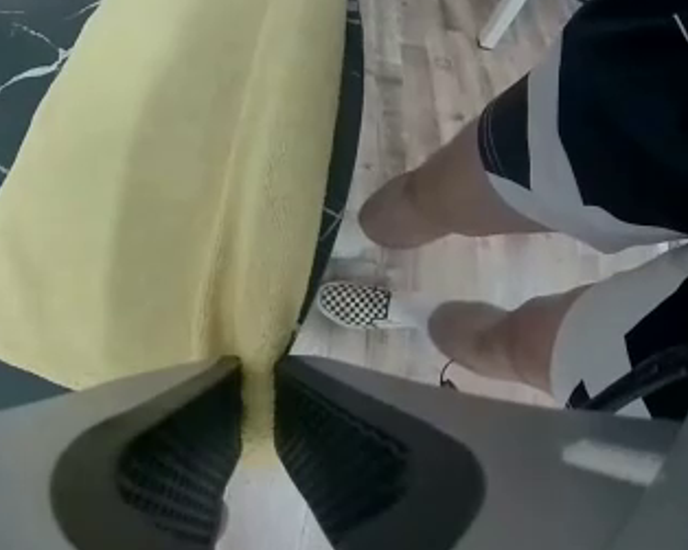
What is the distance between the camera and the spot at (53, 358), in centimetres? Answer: Approximately 9.8 cm
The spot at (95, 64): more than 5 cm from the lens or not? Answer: Yes
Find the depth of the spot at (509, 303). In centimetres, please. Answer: Approximately 95.5 cm
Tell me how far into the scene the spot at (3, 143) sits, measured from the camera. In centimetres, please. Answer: Approximately 9.5 cm
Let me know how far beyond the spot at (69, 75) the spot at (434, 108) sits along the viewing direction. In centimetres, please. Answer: Approximately 86.8 cm
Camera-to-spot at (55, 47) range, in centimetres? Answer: Approximately 10.4 cm
